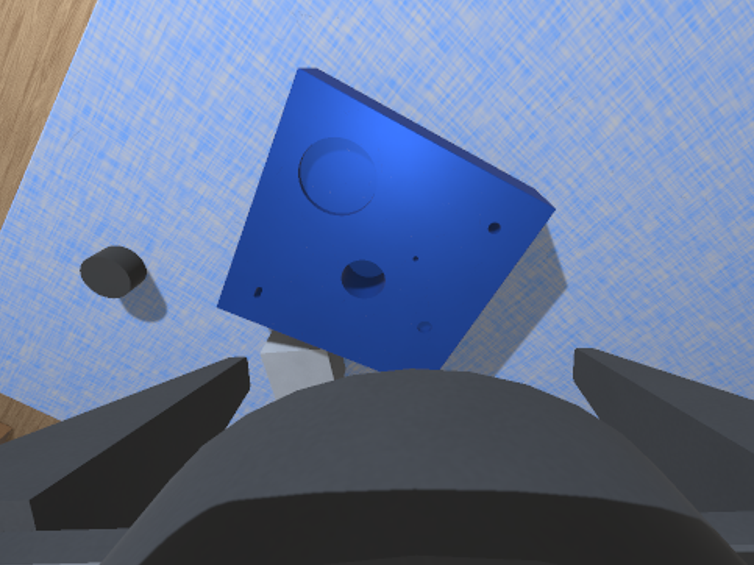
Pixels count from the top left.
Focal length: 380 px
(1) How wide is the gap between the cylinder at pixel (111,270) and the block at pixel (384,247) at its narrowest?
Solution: About 3.4 inches.
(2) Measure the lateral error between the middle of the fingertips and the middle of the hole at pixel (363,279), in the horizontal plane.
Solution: About 2.7 inches.
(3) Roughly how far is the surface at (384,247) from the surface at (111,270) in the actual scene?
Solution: About 9.5 inches.
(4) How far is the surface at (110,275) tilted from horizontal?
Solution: About 0 degrees.
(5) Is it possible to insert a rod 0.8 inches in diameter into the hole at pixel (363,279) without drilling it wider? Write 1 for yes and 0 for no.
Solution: 1
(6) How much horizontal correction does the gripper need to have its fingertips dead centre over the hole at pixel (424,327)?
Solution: About 4.0 inches.
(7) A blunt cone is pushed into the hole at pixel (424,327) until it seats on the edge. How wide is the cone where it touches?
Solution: About 0.5 inches.
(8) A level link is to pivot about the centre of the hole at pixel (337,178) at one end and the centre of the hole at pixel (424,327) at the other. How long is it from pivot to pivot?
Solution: About 5.4 inches.
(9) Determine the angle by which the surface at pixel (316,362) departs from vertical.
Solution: About 90 degrees.
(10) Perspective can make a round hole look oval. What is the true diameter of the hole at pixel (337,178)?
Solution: About 2.1 inches.
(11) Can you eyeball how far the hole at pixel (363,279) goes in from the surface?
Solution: About 1.4 inches.
